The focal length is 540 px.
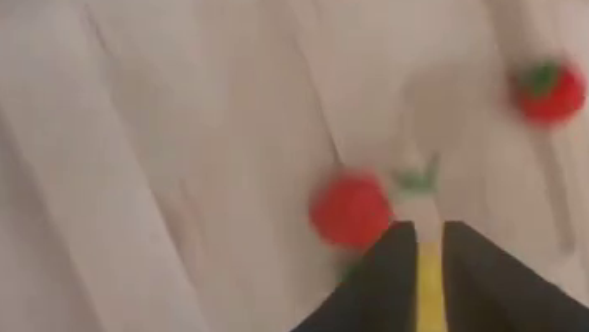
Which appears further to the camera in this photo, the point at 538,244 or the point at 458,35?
the point at 538,244

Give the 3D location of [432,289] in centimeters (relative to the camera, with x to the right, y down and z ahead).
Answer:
(7.6, 6.8, 29.1)

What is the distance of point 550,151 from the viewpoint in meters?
0.333

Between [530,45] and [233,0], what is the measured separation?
0.593 ft

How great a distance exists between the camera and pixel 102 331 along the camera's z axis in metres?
0.292

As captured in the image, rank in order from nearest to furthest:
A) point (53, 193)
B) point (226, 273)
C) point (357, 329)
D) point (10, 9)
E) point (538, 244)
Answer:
point (357, 329), point (10, 9), point (53, 193), point (226, 273), point (538, 244)

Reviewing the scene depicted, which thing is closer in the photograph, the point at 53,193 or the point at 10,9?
the point at 10,9

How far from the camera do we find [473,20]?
0.301m

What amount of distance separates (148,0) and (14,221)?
0.119 meters

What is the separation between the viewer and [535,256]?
34.4 cm

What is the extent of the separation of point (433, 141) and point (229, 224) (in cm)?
12.3

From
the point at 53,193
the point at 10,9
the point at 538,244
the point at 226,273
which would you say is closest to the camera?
the point at 10,9

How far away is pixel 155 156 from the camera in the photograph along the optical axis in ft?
0.904

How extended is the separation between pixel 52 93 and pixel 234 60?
81mm

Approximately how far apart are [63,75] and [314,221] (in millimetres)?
136

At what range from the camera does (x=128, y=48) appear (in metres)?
0.261

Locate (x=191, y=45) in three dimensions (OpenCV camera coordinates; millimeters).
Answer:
(-48, -58, 267)

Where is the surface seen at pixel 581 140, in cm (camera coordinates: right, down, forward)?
(19.5, -1.7, 33.9)

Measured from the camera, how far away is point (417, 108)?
11.85 inches

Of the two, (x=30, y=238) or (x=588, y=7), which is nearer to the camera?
(x=30, y=238)

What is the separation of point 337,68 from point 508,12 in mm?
115

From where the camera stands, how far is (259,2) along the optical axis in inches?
10.66

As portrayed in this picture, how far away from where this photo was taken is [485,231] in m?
0.330
